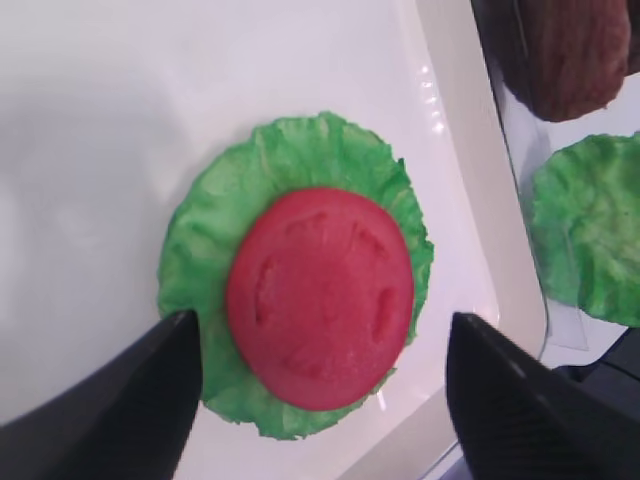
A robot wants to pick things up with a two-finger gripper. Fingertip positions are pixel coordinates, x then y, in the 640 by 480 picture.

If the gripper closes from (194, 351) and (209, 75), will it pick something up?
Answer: No

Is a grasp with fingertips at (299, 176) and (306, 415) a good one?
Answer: Yes

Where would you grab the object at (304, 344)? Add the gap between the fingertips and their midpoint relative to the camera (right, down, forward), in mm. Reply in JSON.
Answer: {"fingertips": [[283, 412], [367, 188]], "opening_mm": 90, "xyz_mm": [2, 30, 187]}

